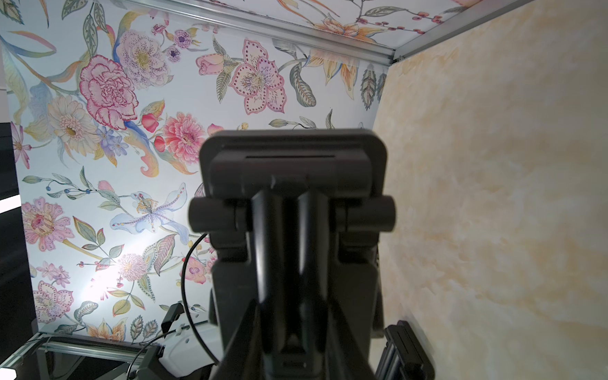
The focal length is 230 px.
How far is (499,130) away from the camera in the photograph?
8.69 inches

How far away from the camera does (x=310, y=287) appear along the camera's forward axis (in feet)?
0.25

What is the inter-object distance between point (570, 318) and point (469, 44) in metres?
0.27

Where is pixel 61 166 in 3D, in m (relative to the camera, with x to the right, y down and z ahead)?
(-0.679, -0.062, 0.622)

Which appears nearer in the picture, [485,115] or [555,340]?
[555,340]

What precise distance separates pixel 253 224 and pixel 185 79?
642 mm

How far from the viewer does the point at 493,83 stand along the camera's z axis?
9.26 inches

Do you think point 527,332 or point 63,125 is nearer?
point 527,332

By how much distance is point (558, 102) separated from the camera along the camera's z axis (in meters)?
0.18

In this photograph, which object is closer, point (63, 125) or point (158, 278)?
point (63, 125)

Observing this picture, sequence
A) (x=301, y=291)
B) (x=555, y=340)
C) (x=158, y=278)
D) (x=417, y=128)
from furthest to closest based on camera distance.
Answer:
(x=158, y=278), (x=417, y=128), (x=555, y=340), (x=301, y=291)

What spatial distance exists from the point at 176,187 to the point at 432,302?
0.66 meters

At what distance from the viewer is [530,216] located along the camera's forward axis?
0.602 ft

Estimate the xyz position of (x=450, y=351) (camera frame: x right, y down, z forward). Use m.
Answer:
(0.144, 0.148, 0.236)

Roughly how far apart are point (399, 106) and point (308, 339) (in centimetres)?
43.9

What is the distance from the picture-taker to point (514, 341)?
0.18 m

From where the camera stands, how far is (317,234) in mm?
71

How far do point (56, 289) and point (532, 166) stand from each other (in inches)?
46.29

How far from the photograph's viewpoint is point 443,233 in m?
0.27

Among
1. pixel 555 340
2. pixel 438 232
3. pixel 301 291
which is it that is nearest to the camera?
pixel 301 291

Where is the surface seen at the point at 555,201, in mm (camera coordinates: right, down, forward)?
(178, 8, 169)

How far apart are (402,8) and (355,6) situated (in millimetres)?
79

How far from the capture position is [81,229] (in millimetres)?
679
